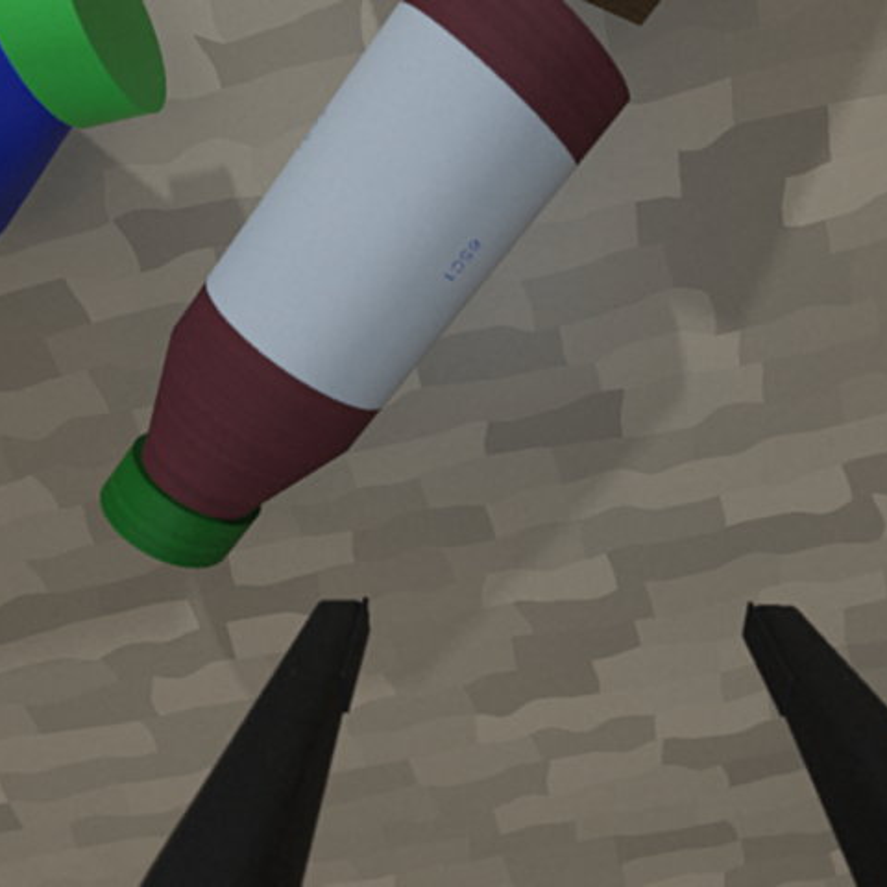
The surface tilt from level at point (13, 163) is 82°.
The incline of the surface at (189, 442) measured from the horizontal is 22°.
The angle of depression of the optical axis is 72°.
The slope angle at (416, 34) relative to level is 38°.
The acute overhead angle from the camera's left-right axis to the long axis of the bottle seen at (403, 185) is 52°.
